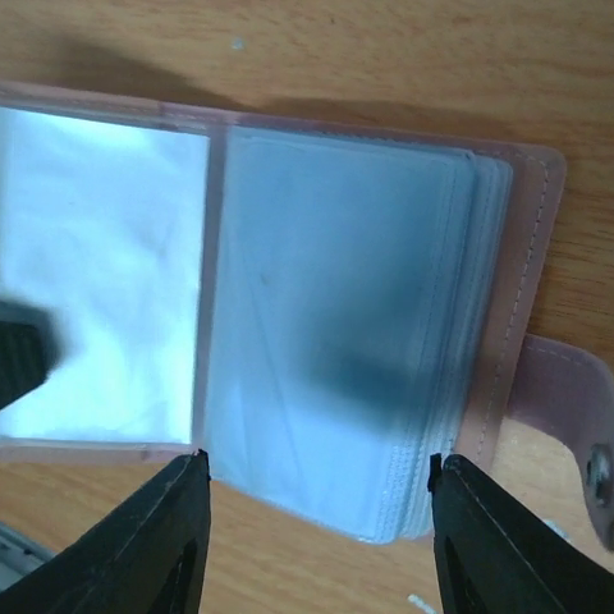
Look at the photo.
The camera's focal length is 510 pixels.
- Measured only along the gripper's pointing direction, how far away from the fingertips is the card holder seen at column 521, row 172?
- 0.039 meters
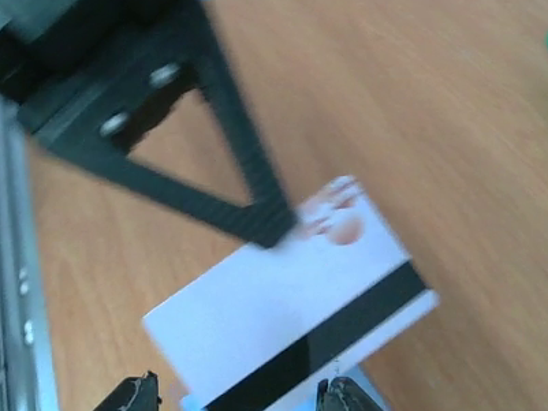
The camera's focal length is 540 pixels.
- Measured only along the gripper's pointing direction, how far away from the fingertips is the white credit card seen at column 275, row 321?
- 0.073 meters
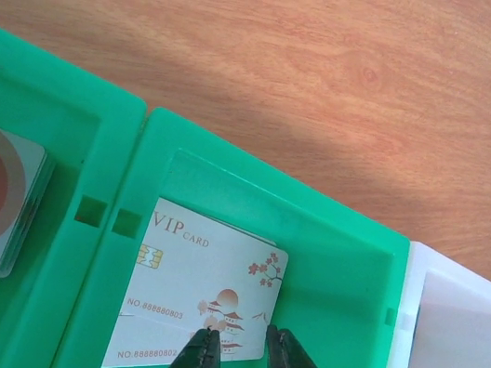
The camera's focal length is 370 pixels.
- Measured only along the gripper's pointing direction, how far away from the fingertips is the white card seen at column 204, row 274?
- 0.078 meters
